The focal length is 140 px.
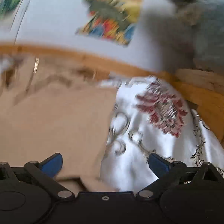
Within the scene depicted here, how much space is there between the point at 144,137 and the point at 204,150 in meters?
0.133

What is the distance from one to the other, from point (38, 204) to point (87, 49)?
570 mm

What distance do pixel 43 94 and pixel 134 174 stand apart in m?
0.274

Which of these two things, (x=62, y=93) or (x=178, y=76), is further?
(x=178, y=76)

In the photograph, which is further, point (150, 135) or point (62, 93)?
point (62, 93)

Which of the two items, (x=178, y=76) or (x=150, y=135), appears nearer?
(x=150, y=135)

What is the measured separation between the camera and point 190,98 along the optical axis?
0.386 metres

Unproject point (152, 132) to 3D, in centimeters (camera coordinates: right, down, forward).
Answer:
(7.6, 3.8, 25.2)

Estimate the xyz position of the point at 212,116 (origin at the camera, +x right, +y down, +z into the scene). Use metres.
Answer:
(0.255, 0.008, 0.285)

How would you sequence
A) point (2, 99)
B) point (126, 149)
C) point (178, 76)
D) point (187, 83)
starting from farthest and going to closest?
point (178, 76), point (187, 83), point (2, 99), point (126, 149)

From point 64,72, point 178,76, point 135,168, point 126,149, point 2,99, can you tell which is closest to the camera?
point 135,168

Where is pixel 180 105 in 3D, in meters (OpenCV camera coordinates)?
(0.187, -0.020, 0.345)

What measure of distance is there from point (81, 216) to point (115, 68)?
0.496 metres

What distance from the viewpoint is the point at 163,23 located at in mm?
516

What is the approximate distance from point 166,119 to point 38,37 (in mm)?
587

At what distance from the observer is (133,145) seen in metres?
0.218

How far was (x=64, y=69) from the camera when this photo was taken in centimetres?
40.6

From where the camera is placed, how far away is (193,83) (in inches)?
16.37

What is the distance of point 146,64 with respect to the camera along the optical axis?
56.8 cm

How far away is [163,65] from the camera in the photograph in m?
0.575

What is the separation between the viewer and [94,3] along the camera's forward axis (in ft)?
1.529

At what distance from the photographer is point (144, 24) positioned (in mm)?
515

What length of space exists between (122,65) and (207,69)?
0.988ft
